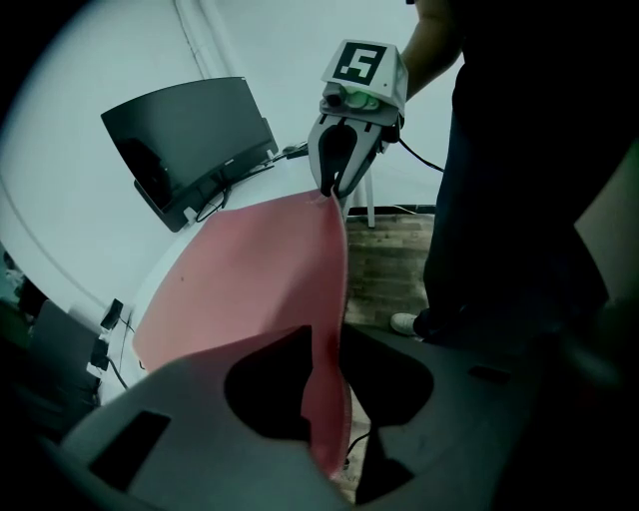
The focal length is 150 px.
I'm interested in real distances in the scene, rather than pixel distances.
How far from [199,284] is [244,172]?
2.141ft

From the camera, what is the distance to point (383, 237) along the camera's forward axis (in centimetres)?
115.3

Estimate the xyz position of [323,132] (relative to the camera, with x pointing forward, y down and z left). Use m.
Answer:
(0.166, -0.159, -0.003)

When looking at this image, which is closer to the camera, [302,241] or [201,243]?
[302,241]

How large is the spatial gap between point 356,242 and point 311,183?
0.902m

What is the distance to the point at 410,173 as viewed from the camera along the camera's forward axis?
97.2 cm

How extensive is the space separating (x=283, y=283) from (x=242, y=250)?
117 millimetres

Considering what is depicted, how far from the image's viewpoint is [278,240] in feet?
0.721

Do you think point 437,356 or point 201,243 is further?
point 201,243

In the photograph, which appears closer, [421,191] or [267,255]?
[267,255]

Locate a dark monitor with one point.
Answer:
(195,135)

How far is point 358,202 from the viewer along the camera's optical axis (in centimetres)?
127.7

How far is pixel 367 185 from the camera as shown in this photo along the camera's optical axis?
1.073 m

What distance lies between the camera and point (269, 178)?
509 millimetres

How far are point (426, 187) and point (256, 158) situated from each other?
1241 millimetres

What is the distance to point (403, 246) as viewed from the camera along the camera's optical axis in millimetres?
1052

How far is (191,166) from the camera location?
357mm

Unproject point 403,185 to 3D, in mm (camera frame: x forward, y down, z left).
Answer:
(1061, -548, -657)

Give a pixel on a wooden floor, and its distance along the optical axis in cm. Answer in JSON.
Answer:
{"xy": [384, 260], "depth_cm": 101.9}
